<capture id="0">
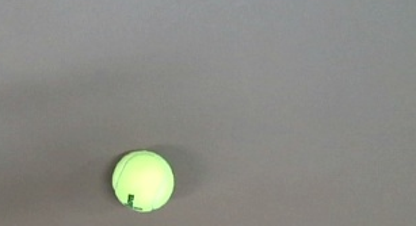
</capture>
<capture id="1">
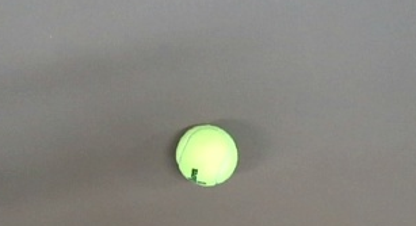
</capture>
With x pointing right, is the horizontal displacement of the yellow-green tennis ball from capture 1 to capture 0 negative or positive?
negative
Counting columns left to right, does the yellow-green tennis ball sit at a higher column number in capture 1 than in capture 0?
yes
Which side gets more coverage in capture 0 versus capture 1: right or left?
right
